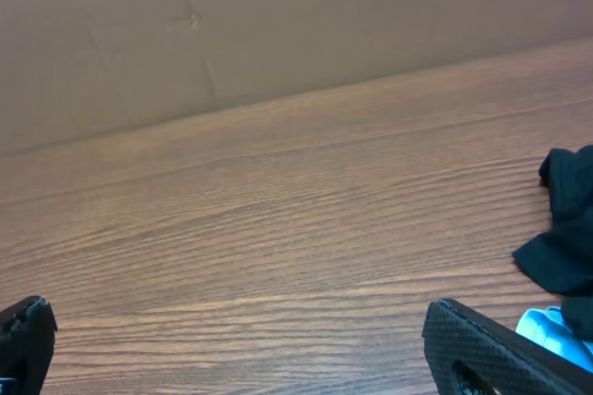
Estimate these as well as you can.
How much more forward travel do the fingers need to be level with the black cloth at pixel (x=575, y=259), in millimetres?
Answer:
Roughly 140 mm
Should you shift left or right to be lined up with the black cloth?
Answer:
Right
